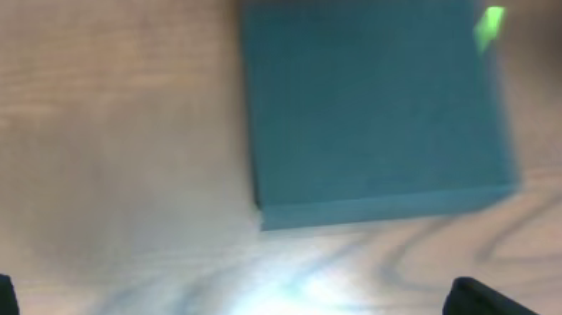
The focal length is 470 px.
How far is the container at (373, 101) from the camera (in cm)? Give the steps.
Physical size ≈ 21.2 cm
Edges: (246, 113), (498, 90)
Apparent size = √((498 - 246)² + (113 - 90)²) = 253 px
Distance = focal length × physical size / apparent size = 470 × 21.2 / 253 = 39.4 cm
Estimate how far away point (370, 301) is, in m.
0.45
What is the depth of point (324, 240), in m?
0.46
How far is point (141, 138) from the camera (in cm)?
47.2
